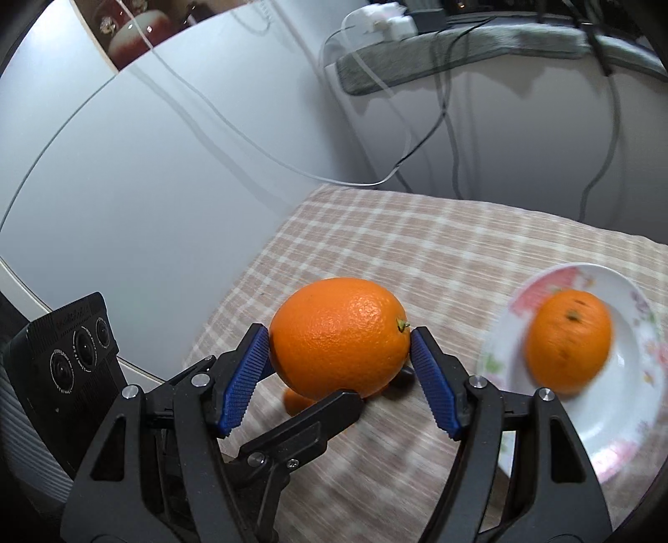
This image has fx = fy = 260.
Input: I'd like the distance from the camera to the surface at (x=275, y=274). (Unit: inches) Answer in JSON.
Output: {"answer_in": 14.8}
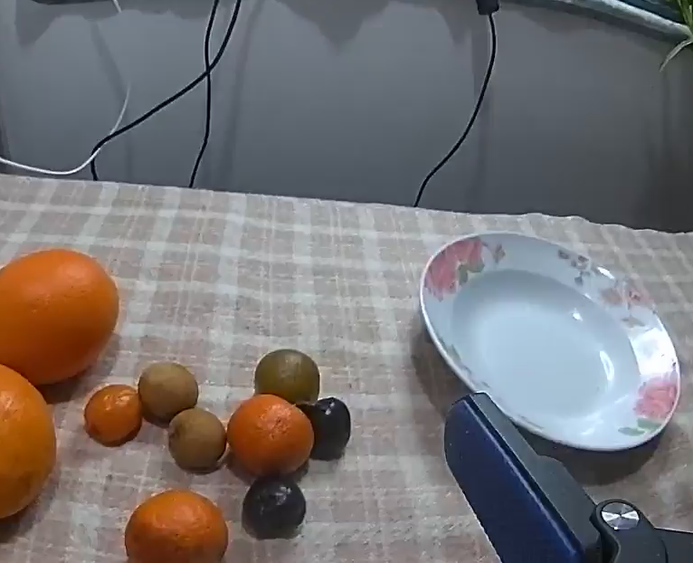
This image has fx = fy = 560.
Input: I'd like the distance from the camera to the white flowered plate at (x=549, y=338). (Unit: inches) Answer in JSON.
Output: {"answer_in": 13.5}
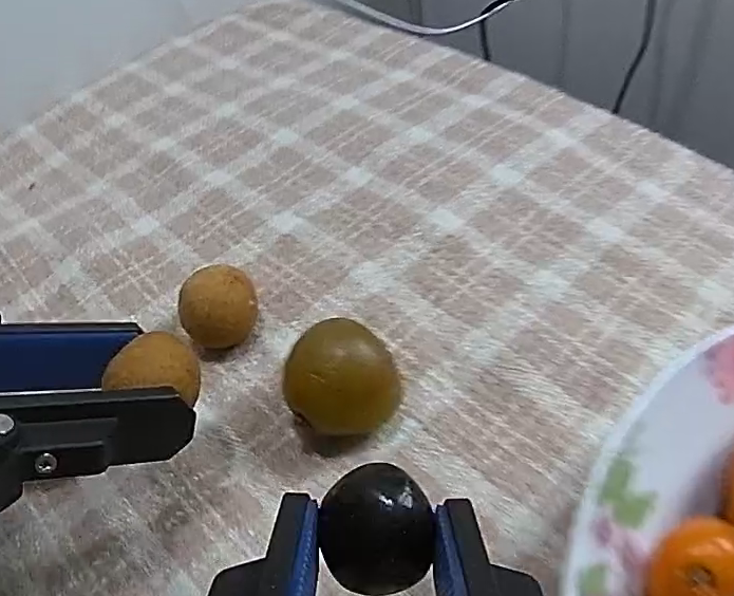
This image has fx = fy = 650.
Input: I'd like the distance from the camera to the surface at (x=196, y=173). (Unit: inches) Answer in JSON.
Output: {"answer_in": 11.2}
